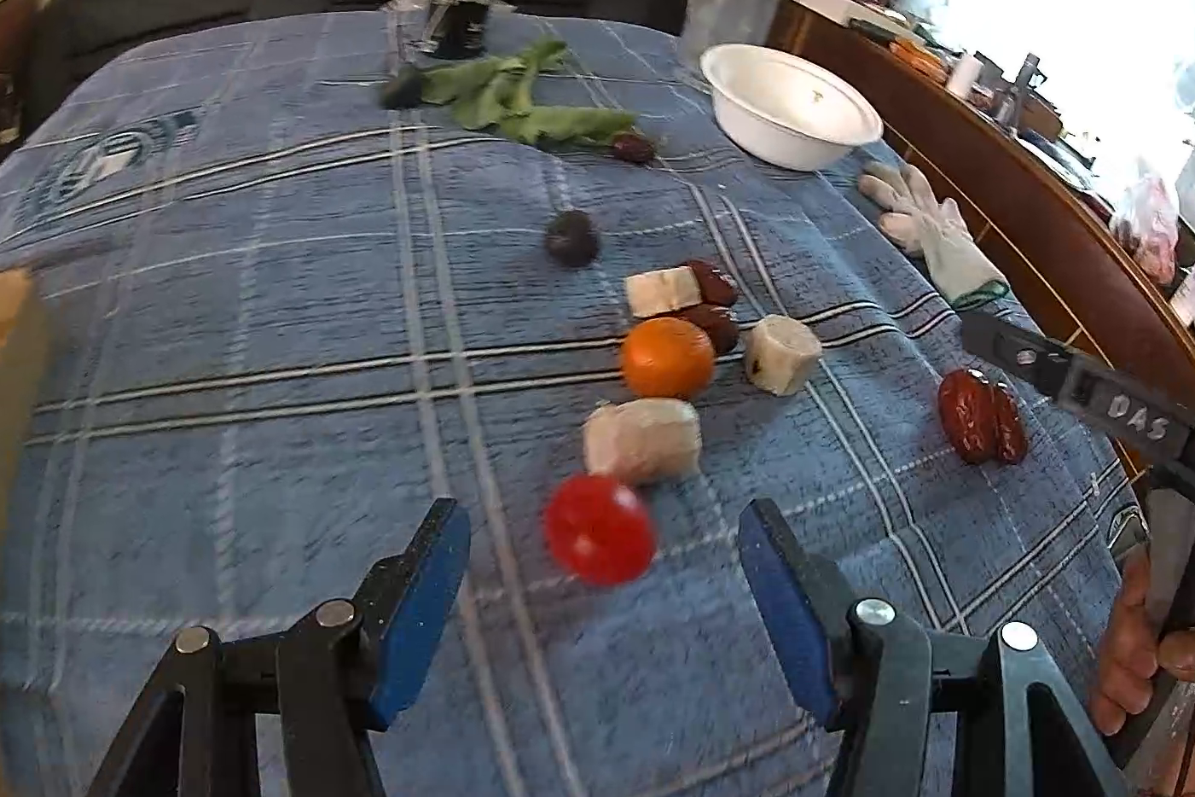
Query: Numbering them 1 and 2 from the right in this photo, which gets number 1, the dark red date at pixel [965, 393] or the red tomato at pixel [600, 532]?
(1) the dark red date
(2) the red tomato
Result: 1
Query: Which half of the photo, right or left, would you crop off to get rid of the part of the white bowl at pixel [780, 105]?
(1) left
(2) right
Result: 2
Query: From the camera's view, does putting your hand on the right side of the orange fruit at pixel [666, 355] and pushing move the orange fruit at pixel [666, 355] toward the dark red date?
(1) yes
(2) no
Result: 2
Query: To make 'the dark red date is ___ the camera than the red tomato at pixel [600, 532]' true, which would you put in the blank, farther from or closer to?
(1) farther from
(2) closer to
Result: 1
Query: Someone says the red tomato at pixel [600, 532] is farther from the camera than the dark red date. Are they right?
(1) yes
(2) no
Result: 2
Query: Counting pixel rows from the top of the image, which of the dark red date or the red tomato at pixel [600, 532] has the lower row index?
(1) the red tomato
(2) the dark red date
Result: 2
